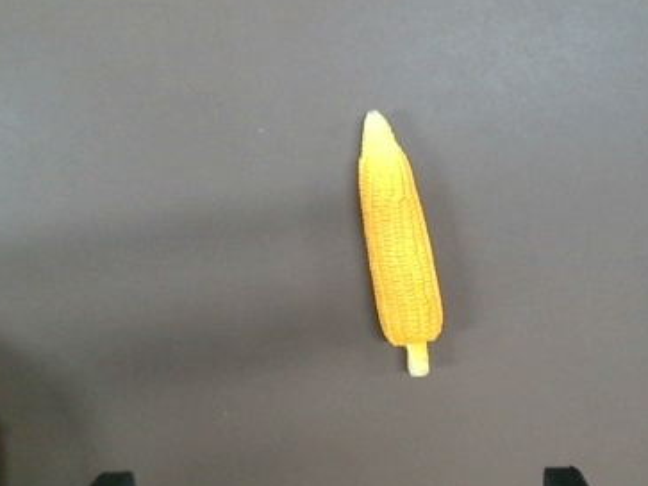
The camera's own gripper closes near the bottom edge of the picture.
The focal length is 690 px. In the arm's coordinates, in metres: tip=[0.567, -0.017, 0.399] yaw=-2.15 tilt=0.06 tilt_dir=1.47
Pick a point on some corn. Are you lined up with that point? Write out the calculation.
Corn: at (406, 284)
Going straight down, the gripper lands at: (396, 236)
Gap right in the image: about 0.007 m
Gap up in the image: about -0.038 m
Image right, in the arm's axes = (cos(yaw), sin(yaw)) = (cos(-2.15), sin(-2.15)) = (-0.547, -0.837)
Image up, in the arm's axes = (-sin(yaw), cos(yaw)) = (0.837, -0.547)
Move = gap right * image right + gap up * image up = 0.007 * (-0.547, -0.837) + (-0.038) * (0.837, -0.547) = (-0.036, 0.015) m
New position = tip + move = (0.567, -0.017) + (-0.036, 0.015) = (0.531, -0.002) m
Length of the move = sqrt((-0.036)^2 + 0.015^2) = 0.039 m
Lined up (within 0.02 m)? 0.039 >= 0.02, so no
